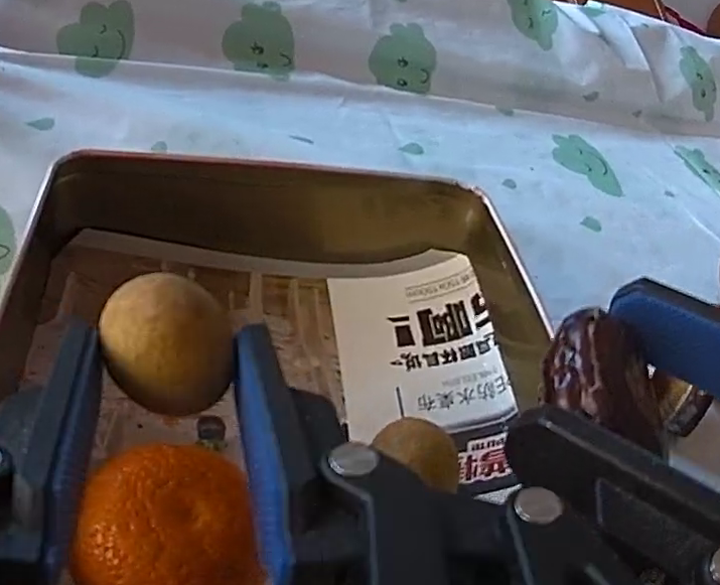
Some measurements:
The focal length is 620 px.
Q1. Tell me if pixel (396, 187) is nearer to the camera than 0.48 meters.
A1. Yes

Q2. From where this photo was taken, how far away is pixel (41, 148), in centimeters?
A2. 24.7 centimeters

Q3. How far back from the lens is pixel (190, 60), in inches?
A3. 12.8 inches

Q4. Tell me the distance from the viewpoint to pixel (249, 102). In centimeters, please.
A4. 31.0 centimeters

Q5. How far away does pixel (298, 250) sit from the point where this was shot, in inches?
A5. 8.9 inches

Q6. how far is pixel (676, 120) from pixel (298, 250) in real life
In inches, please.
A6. 14.6 inches

